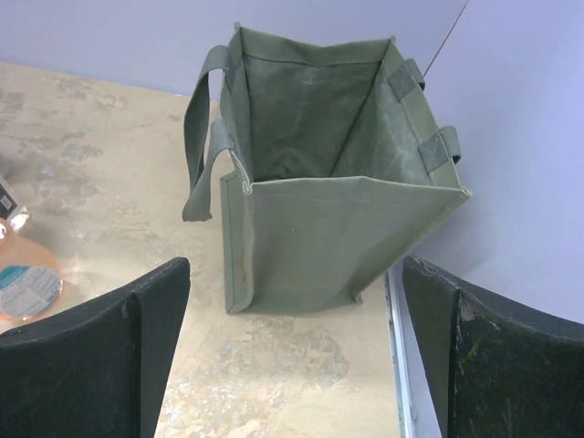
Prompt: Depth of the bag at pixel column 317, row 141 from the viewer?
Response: About 57.9 cm.

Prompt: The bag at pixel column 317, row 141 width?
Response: About 29.7 cm.

